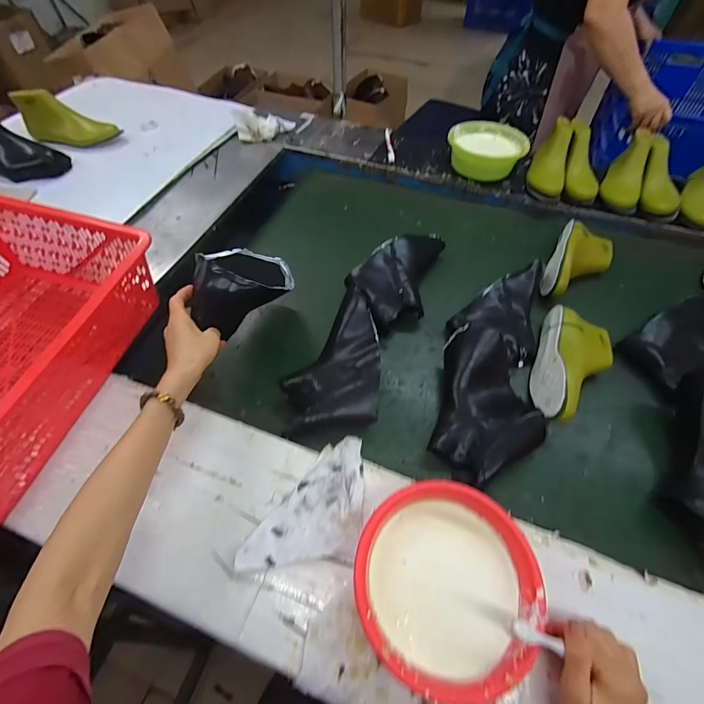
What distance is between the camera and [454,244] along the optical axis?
0.869 metres

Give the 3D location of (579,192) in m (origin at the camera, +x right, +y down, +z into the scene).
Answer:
(0.537, -0.376, 0.850)

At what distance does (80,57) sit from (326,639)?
7.039ft

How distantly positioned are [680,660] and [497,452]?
10.92 inches

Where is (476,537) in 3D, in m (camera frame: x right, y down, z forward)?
(0.147, 0.219, 0.426)

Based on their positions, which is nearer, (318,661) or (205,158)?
(318,661)

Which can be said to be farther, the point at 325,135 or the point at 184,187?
the point at 325,135

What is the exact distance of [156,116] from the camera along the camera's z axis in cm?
104.9

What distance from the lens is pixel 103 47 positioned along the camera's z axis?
1.536 metres

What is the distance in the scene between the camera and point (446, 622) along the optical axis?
0.381m

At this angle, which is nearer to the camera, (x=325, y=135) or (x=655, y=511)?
(x=655, y=511)

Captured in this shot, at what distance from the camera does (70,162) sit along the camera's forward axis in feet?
2.973

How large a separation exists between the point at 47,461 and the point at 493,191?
3.417ft

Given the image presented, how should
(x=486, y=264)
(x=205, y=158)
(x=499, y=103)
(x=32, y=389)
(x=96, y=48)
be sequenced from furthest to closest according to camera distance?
(x=96, y=48) > (x=499, y=103) > (x=205, y=158) > (x=486, y=264) > (x=32, y=389)

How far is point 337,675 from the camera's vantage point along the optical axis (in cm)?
38.7

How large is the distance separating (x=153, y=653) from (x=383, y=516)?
1.028 m

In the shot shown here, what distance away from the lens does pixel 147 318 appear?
2.064 ft

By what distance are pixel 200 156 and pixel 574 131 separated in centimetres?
94.5

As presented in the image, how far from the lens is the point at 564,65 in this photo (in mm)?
1121

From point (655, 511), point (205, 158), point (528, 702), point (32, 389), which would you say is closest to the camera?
point (528, 702)

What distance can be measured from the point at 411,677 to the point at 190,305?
20.22 inches

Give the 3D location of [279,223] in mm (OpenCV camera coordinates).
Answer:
(-181, -319, 893)

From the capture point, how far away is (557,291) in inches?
27.14
